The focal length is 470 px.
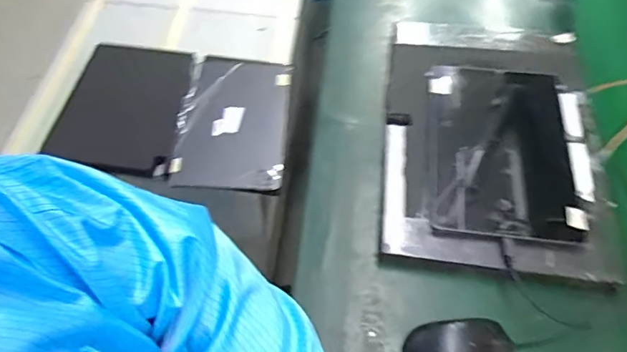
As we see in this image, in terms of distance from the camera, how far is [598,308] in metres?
0.52

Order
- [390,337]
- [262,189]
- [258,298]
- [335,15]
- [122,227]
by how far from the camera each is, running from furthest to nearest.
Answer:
[335,15] > [262,189] > [390,337] > [258,298] > [122,227]

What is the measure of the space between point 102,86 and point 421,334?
664mm

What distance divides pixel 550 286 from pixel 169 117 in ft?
2.11

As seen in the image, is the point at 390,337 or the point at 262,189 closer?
the point at 390,337

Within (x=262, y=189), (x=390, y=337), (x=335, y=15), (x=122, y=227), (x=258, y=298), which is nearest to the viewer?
(x=122, y=227)

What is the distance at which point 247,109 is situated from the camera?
761mm

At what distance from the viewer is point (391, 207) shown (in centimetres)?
55.4

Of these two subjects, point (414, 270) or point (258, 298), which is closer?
point (258, 298)

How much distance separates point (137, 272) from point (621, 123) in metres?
0.56

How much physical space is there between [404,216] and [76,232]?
0.36 meters

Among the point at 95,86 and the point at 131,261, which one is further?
the point at 95,86

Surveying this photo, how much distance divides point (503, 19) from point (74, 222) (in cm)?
73.8

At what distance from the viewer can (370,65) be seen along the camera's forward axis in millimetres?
707

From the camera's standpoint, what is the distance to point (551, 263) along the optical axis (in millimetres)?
519

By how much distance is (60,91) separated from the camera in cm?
82.7

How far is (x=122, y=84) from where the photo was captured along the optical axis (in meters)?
0.82

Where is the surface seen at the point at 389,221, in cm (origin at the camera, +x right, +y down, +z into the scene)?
(8.8, 5.3, 54.5)

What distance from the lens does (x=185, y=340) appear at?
0.36 m

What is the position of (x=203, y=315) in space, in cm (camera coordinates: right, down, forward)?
(-8.4, 10.7, 35.6)

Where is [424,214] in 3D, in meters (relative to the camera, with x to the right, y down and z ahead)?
(0.127, 0.044, 0.543)

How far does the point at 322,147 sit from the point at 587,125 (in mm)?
344

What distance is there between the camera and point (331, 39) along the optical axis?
2.534 ft
